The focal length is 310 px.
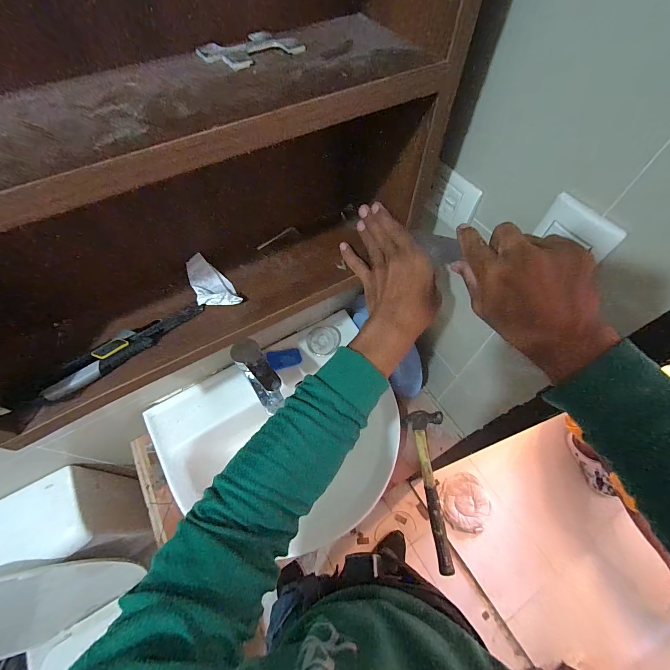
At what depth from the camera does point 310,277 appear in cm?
41.4

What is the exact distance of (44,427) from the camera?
0.316m

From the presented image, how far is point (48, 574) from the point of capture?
81.8 cm

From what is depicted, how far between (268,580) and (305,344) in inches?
19.05

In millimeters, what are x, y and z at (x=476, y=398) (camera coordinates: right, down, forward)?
(314, 141, 691)

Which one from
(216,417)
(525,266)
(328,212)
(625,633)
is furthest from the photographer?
(625,633)

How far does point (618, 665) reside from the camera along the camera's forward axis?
0.852 metres

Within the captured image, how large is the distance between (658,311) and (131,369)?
1.692 feet

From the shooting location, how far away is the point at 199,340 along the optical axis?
14.54 inches

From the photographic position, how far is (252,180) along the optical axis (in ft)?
1.354

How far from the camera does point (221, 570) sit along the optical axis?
21.3 cm

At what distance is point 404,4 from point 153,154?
25.0 cm

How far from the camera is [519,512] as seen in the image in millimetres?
1196

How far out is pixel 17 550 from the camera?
0.551 m

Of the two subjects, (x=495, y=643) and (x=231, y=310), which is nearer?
(x=231, y=310)

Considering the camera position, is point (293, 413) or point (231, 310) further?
point (231, 310)

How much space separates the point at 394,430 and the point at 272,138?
54.8cm

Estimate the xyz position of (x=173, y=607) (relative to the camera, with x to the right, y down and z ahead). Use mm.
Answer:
(-99, 168, 192)

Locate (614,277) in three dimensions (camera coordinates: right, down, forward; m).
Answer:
(0.288, -0.059, 0.322)

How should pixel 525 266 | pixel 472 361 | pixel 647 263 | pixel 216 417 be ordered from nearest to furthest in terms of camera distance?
pixel 525 266 → pixel 647 263 → pixel 216 417 → pixel 472 361

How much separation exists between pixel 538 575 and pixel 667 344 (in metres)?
1.153

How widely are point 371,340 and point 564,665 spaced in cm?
127.9

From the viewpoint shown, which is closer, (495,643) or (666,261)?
(666,261)
